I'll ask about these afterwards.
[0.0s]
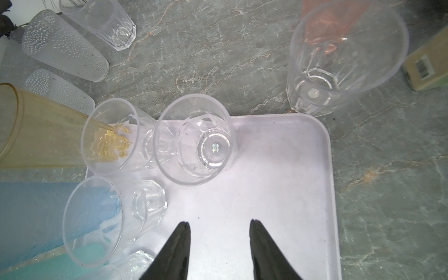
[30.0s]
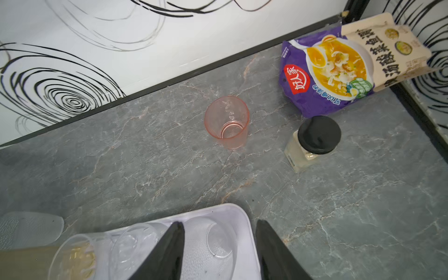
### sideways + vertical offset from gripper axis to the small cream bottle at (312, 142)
right by 111 mm, then up by 2 mm

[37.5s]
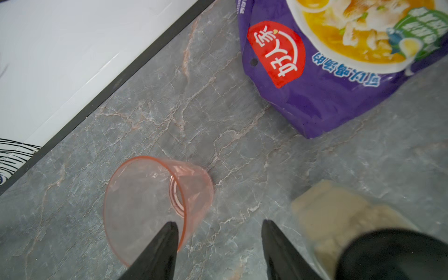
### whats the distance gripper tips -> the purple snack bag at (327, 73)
152 mm

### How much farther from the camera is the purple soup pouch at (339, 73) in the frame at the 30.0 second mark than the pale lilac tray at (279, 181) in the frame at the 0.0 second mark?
89 mm

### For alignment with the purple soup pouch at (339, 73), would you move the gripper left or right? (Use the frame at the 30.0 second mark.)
right

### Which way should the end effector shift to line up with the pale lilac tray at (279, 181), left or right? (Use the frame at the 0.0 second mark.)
right

